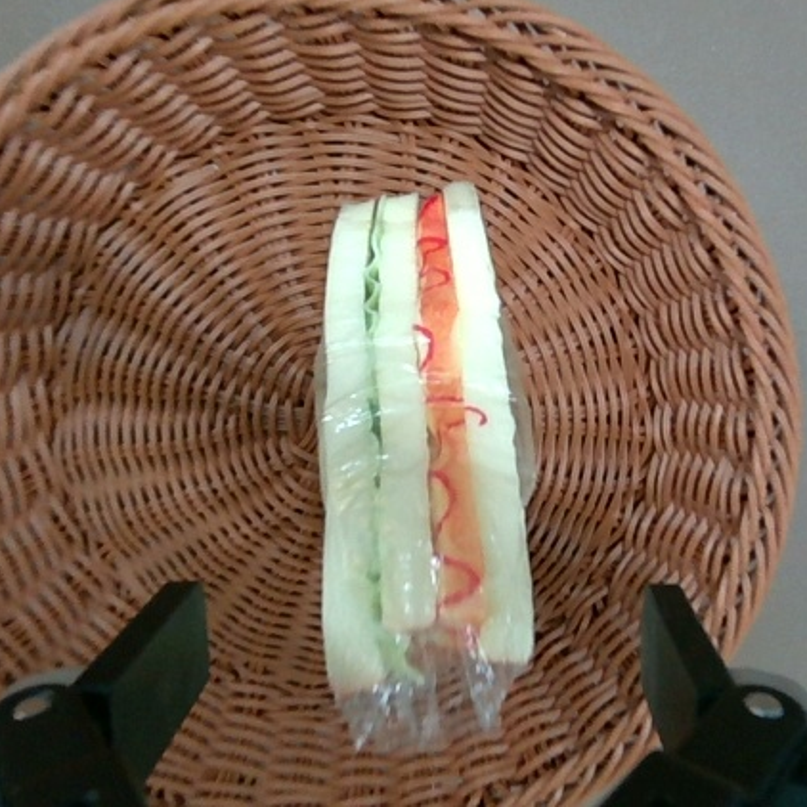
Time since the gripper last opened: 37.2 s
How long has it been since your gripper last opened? It has been 37.2 seconds since my gripper last opened.
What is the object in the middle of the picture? a wrapped sandwich
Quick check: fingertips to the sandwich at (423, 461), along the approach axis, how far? roughly 22 mm
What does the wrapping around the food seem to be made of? clear plastic film
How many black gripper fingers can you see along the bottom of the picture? There are two black gripper fingers.
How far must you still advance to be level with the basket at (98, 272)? roughly 112 mm
